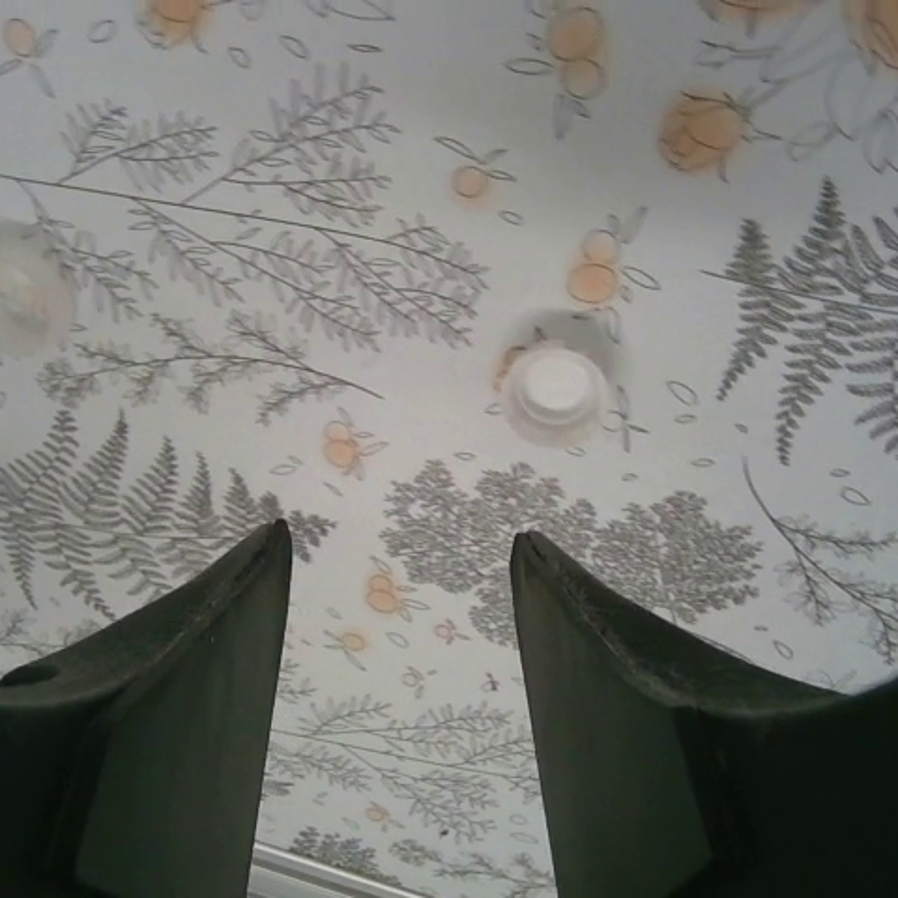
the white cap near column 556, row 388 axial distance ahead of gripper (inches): 2.8
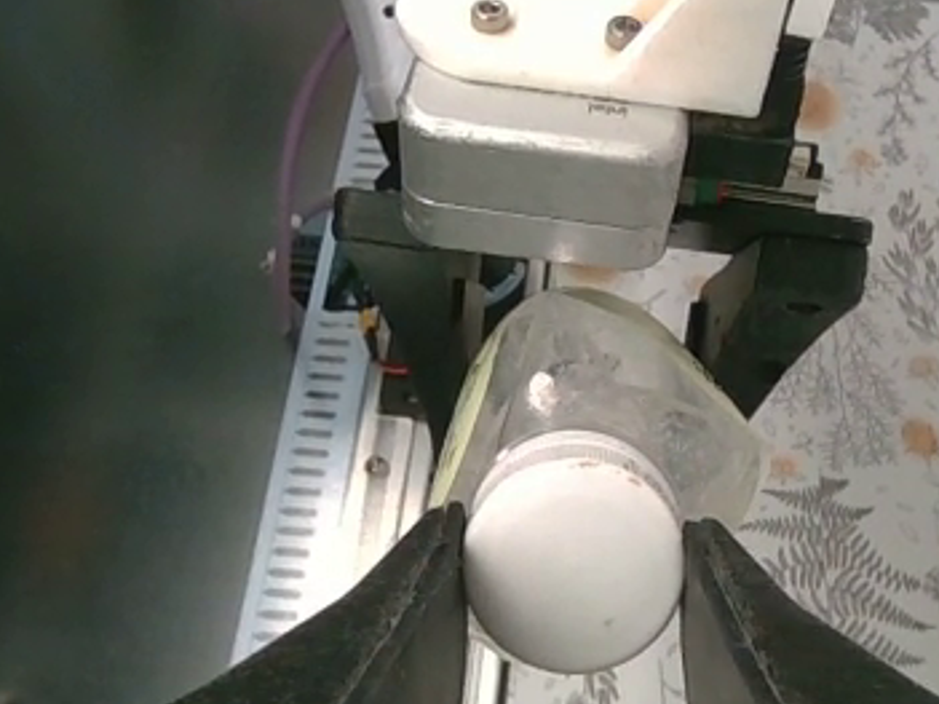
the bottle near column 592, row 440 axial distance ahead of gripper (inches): 0.4
